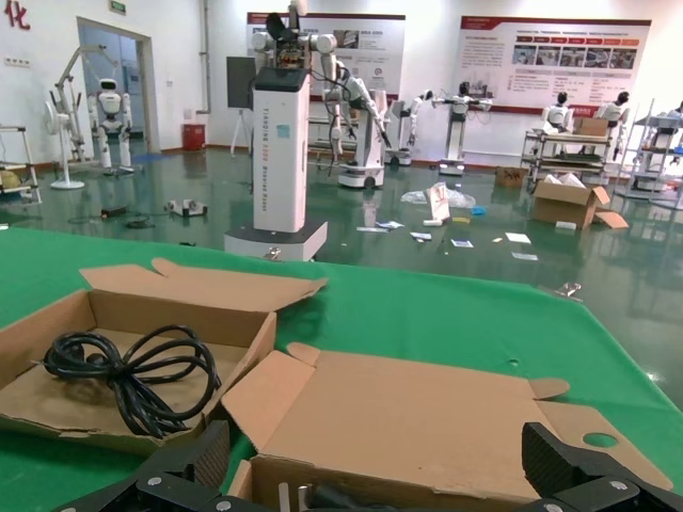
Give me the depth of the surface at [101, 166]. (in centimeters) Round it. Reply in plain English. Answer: The depth of the surface at [101, 166] is 578 centimeters.
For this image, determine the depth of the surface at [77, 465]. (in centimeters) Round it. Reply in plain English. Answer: The z-distance from the camera to the surface at [77, 465] is 33 centimeters.
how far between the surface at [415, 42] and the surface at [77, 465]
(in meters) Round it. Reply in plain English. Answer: The actual distance between the surface at [415, 42] and the surface at [77, 465] is close to 7.09 meters.
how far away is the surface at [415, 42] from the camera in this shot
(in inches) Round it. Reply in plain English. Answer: Seen from the camera, the surface at [415, 42] lies at a depth of 251 inches.
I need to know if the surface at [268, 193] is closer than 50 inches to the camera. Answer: nope
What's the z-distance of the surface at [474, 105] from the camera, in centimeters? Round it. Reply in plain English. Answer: From where the picture was taken, the surface at [474, 105] is about 641 centimeters away.
